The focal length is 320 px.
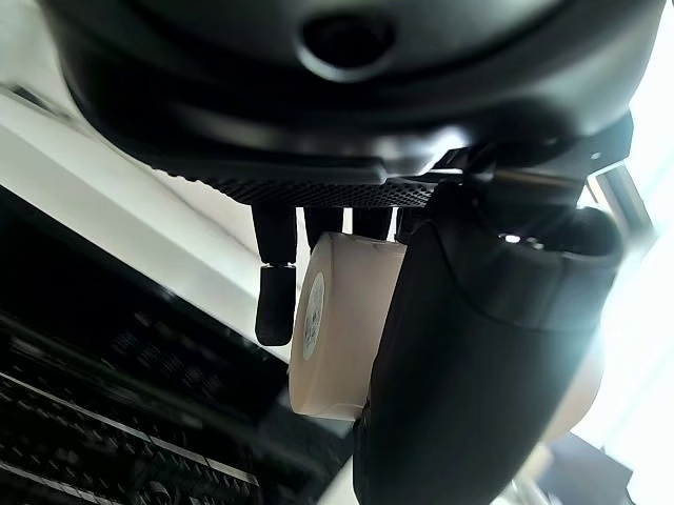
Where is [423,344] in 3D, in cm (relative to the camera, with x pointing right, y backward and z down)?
(1.5, -6.7, 1.6)

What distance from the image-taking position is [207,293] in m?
0.345

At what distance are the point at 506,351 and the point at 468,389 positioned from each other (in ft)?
0.037

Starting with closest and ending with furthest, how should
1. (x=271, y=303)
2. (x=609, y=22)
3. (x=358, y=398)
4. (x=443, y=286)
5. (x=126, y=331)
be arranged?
1. (x=609, y=22)
2. (x=443, y=286)
3. (x=358, y=398)
4. (x=271, y=303)
5. (x=126, y=331)

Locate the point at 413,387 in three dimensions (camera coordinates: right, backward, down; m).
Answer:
(0.013, -0.070, 0.027)

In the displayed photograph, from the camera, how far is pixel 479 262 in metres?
0.057

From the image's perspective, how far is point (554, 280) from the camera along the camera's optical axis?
2.16 inches

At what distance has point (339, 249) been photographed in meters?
0.103

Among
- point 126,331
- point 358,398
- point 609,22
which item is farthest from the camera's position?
point 126,331

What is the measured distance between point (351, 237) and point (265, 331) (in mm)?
70

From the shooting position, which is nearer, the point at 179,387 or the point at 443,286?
the point at 443,286

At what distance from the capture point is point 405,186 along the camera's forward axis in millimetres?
89

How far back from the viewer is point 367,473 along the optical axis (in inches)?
3.32

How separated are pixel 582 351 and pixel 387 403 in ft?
0.140

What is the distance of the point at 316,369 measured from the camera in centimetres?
9.4

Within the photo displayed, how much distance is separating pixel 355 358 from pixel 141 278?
1.016 feet

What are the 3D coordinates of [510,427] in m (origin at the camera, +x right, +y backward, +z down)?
(0.033, -0.066, 0.034)

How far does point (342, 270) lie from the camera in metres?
0.098

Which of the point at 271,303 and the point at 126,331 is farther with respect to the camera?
the point at 126,331

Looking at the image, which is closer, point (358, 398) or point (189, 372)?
point (358, 398)

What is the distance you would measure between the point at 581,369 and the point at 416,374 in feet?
0.205

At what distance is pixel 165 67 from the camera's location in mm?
44
